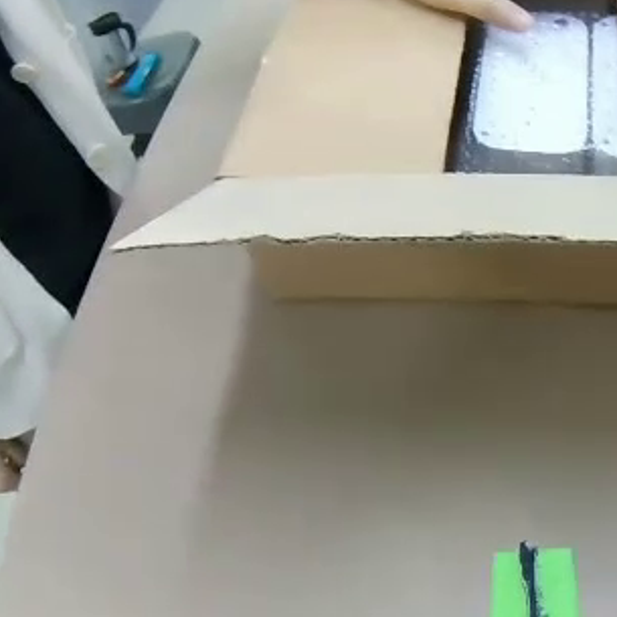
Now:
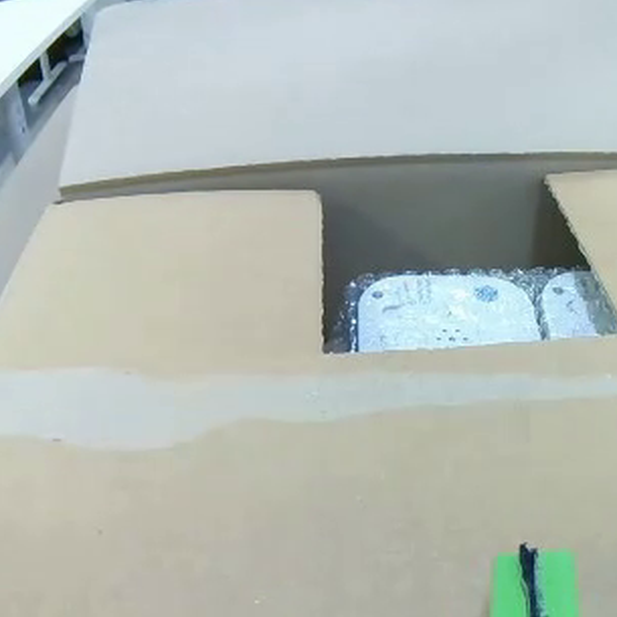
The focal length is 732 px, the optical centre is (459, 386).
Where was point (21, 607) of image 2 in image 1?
[305, 128]
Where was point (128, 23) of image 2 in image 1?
out of view
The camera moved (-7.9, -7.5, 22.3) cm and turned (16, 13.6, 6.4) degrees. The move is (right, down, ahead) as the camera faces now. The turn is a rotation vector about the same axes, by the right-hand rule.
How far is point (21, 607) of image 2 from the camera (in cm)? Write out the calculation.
Same point in image 1: (305, 128)
Lens distortion: too large to triangulate
Depth by eye ~ 15.0 cm
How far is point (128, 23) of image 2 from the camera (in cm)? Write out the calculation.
Same point in image 1: out of view, so can't triangulate
Depth by eye ~ 32.0 cm
